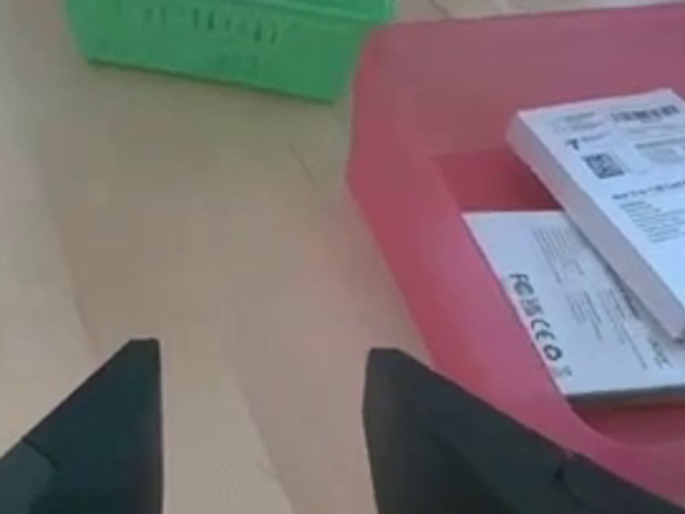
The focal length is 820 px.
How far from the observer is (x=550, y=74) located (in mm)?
374

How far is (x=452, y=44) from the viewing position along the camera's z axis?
1.119 feet

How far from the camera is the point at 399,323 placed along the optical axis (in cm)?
31.8

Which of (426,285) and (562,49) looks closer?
(426,285)

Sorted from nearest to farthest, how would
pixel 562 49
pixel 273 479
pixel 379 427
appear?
pixel 379 427 → pixel 273 479 → pixel 562 49

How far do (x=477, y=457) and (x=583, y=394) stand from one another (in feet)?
0.75

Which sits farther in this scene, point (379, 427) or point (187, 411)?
point (187, 411)

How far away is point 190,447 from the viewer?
0.27 metres

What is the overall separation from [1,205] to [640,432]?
25.4 cm

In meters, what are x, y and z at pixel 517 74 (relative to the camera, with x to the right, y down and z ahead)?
(0.073, -0.078, 0.366)

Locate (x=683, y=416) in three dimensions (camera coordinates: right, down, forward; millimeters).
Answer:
(120, 58, 316)

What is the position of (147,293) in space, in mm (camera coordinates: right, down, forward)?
(-74, 14, 302)

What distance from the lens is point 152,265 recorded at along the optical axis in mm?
310

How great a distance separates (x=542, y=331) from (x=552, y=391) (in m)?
0.07

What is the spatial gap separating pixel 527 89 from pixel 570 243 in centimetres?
7.6

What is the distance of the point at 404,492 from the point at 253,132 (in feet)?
0.96

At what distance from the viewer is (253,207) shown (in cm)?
34.1

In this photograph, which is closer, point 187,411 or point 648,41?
point 187,411

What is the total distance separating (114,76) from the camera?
376mm

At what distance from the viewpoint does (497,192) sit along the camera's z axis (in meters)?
0.37

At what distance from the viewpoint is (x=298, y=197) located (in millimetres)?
350

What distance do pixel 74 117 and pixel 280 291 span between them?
12.7 centimetres

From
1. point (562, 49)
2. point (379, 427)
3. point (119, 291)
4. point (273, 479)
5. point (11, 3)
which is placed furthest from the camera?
point (11, 3)
